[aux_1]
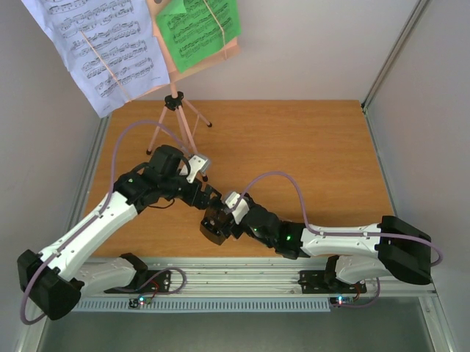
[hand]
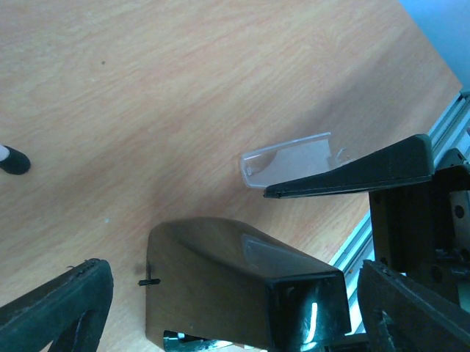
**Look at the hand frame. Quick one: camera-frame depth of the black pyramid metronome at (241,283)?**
about 12.6 cm

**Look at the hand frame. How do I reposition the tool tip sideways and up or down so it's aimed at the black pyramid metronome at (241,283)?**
right 0.3 cm, then down 2.6 cm

